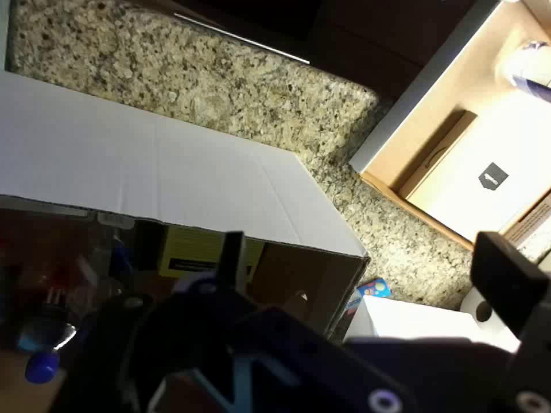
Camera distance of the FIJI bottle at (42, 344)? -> 498 millimeters.
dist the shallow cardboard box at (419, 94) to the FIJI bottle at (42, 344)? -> It's about 570 millimeters.
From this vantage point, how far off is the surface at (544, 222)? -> 784 millimeters from the camera.
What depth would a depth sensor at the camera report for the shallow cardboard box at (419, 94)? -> I'd estimate 574 millimeters.
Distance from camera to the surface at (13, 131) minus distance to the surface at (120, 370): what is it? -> By about 266 millimeters.
